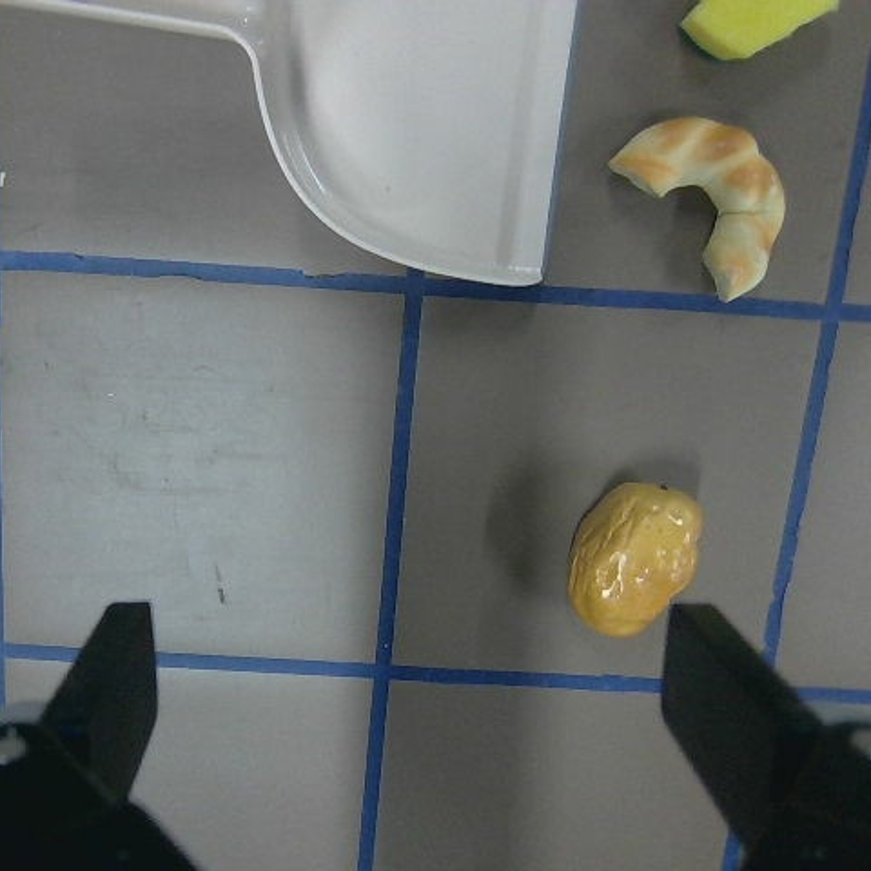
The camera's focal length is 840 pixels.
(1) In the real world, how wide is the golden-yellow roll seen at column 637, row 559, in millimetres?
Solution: I'd put it at 68 millimetres.
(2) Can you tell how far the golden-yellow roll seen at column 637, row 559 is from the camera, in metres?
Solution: Looks like 0.457 metres.
